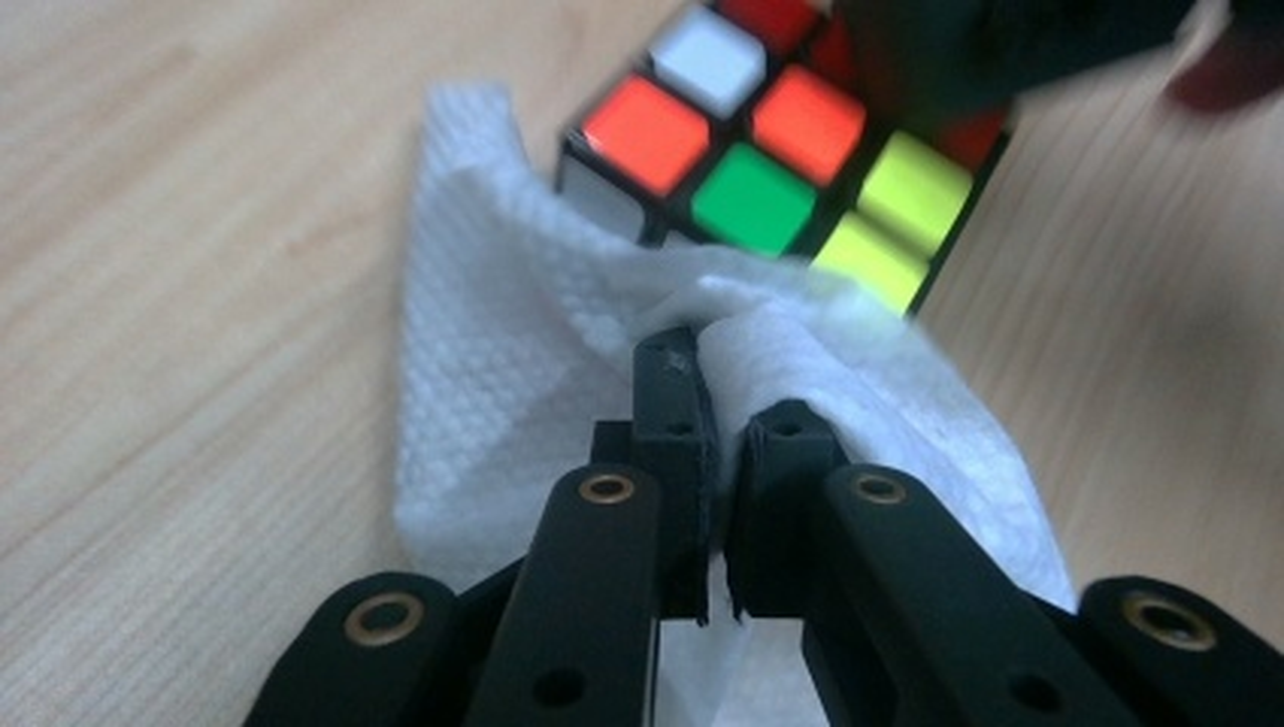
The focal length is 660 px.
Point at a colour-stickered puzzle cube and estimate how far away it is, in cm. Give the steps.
Pixel: (728, 149)
Edges: (626, 72), (953, 244)
Apparent size = √((953 − 626)² + (244 − 72)²) = 369 px
Actual size ≈ 5.6 cm
Distance = focal length × actual size / apparent size = 660 × 5.6 / 369 = 10.0 cm
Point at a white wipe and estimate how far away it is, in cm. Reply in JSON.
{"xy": [537, 295], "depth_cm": 12.0}
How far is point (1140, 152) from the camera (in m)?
0.19
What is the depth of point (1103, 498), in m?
0.15
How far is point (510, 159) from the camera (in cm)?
13.4
